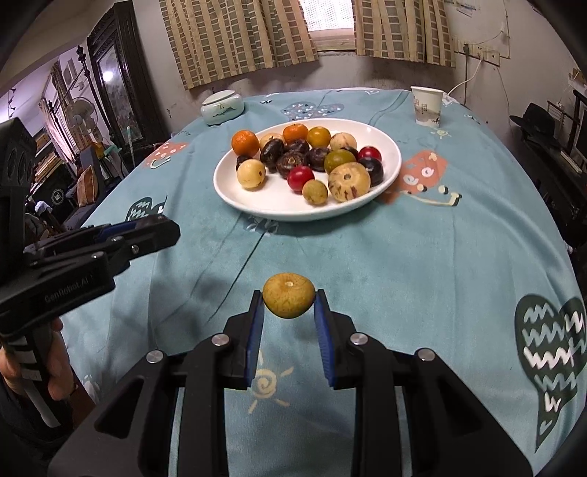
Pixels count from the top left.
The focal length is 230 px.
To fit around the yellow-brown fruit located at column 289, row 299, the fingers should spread 0.026 meters.
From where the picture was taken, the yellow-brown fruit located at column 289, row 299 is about 0.106 meters away.
